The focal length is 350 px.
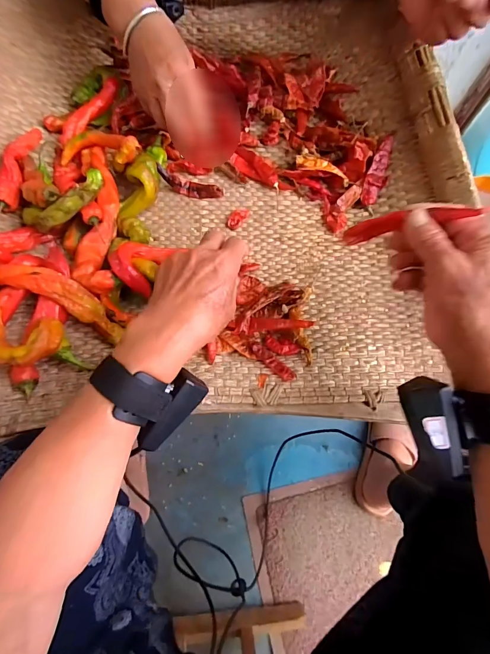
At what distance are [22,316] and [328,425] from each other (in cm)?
57.2

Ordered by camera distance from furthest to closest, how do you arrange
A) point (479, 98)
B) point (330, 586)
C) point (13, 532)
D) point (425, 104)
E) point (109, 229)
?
1. point (479, 98)
2. point (330, 586)
3. point (425, 104)
4. point (109, 229)
5. point (13, 532)

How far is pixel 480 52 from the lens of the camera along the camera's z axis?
27.11 inches

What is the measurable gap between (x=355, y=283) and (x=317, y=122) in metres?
0.271

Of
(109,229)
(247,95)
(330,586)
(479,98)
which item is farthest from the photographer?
(479,98)

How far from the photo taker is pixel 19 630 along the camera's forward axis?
193mm

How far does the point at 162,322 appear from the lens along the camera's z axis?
0.256 meters

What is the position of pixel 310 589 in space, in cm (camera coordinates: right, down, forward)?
(11.9, 47.8, 62.9)

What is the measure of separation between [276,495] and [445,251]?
592 mm

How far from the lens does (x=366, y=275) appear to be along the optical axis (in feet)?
1.420

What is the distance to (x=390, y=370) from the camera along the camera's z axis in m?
0.379

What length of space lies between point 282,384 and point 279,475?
422 millimetres

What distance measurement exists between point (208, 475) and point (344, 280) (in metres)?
0.491

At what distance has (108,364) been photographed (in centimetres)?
25.5

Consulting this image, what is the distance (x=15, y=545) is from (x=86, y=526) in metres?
0.040

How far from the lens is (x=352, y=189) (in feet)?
1.490

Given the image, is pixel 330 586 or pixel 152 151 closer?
pixel 152 151

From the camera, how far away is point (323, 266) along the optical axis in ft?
1.424

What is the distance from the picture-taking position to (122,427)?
9.48 inches

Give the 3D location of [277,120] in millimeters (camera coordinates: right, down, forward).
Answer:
(47, -296, 495)

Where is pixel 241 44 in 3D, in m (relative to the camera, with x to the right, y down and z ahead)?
(-0.005, -0.441, 0.540)

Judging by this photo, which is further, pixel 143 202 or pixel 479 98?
pixel 479 98

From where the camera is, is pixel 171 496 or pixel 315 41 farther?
pixel 171 496
